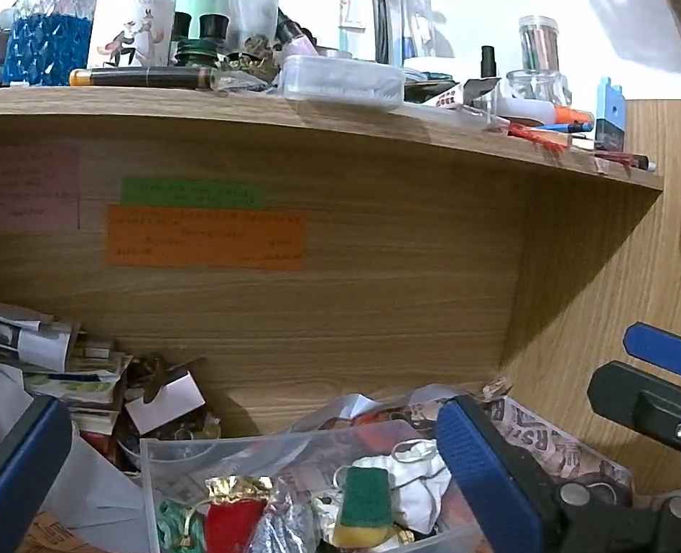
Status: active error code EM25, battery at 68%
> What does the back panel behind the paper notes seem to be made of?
Wood or wood-look board
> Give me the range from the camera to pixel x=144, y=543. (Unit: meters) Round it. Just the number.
0.28
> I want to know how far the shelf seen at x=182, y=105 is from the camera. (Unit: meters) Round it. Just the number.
0.20
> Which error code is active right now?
EM25
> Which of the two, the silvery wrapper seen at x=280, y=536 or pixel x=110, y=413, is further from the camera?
pixel x=110, y=413
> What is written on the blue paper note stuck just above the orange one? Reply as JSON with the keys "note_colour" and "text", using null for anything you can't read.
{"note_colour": "green, not blue", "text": null}
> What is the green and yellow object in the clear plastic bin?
It looks like a kitchen sponge with a green scouring side.
